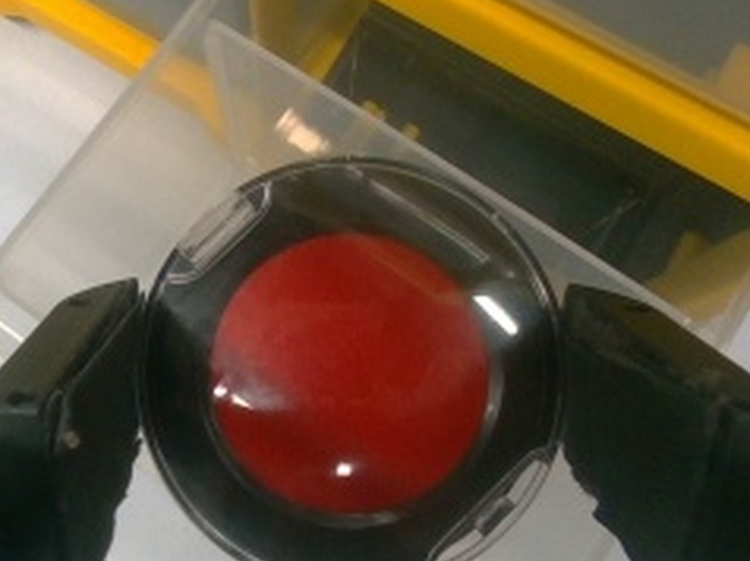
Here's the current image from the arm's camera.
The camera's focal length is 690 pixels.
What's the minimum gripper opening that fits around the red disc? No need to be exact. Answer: 0.03 metres
